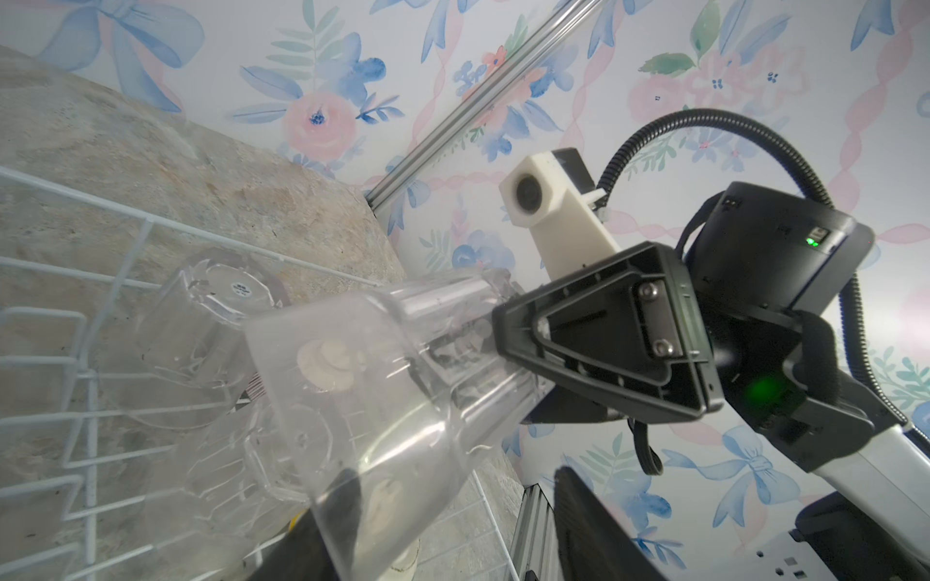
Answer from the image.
(1) You're looking through the wrist camera. How would you move to aim straight at the dish rack near (79, 521)? No need to be exact.
Solution: 21 centimeters to the left and 10 centimeters down
(2) The dish rack near (79, 521): how far in front of the fingers, along the direction the hand points? No need to be exact.
Solution: 5 centimeters
